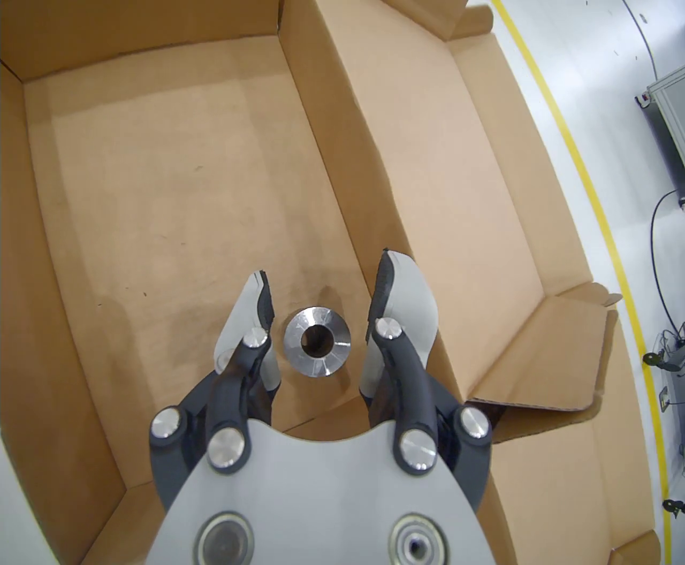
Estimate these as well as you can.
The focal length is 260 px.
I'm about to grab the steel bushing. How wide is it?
37 millimeters
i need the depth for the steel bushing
139 millimeters
